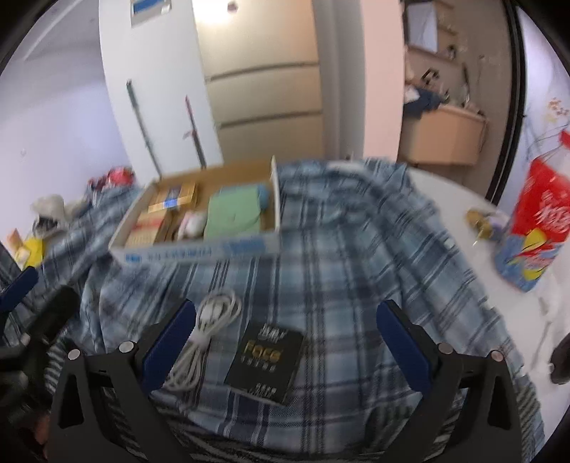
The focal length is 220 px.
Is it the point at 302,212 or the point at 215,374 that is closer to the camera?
the point at 215,374

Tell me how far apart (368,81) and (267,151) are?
0.650 m

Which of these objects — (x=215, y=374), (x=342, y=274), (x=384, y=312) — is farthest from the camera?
(x=342, y=274)

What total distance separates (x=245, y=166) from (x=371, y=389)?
357 mm

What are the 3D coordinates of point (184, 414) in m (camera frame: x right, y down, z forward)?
(-0.079, 0.139, 0.117)

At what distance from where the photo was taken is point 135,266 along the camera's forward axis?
0.253 metres

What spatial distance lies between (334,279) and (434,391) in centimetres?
17.8

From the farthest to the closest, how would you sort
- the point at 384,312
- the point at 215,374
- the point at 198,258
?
the point at 198,258, the point at 215,374, the point at 384,312

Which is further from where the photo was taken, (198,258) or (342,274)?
(198,258)

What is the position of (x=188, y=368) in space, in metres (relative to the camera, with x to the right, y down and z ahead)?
(-0.084, 0.115, 0.155)

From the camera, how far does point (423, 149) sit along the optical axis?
3.548ft

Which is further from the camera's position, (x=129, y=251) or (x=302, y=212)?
(x=302, y=212)

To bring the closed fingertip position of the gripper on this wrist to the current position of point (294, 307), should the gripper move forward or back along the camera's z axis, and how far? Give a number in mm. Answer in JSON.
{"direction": "forward", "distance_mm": 69}

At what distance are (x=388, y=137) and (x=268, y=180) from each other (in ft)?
3.403

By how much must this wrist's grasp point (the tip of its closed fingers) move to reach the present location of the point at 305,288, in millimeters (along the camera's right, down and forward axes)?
(21, 14, 84)

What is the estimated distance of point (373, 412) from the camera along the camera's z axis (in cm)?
11.5

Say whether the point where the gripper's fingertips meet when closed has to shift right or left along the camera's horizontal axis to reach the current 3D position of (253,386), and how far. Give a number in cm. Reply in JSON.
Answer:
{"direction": "left", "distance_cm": 2.3}

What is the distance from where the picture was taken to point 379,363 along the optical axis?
0.145 m

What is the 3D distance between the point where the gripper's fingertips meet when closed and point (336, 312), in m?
0.083

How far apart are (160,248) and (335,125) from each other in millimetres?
1536

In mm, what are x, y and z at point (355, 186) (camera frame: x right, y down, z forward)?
(100, -72, 291)

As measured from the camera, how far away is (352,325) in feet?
0.582

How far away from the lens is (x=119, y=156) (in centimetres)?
240.1

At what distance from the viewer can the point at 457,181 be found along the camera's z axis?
1.532m

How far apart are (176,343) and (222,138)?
1.042 meters

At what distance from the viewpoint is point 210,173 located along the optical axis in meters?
0.359

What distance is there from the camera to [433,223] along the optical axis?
0.231m
